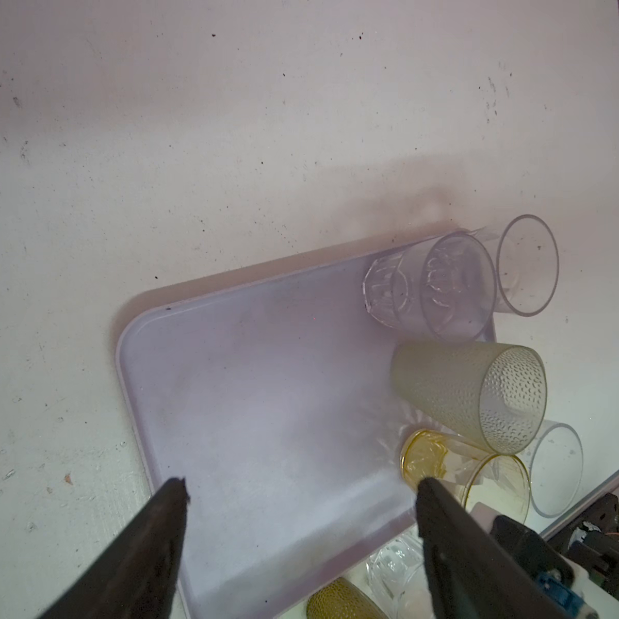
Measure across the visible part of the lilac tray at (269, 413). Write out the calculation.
Actual size ≈ 27.0 cm
Opposite edges: (248, 284), (324, 583)
Size in the image = √((324 - 248)² + (583 - 284)²) = 309 px
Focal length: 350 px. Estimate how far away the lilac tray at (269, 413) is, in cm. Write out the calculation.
Depth = focal length × actual size / size in the image = 350 × 27.0 / 309 = 30.6 cm
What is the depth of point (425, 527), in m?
0.088
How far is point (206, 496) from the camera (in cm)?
28.3
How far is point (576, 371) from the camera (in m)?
0.494
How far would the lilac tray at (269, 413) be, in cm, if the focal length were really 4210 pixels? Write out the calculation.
Depth = focal length × actual size / size in the image = 4210 × 27.0 / 309 = 367.9 cm
